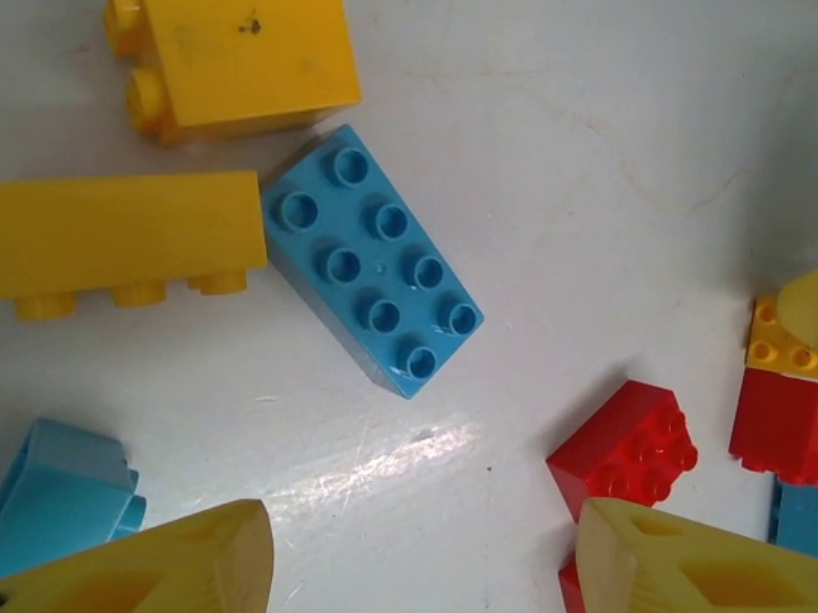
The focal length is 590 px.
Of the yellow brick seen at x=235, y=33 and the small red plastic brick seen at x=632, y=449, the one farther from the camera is the small red plastic brick.
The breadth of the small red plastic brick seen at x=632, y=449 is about 5 cm.
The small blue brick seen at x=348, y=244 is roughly 3 cm across.
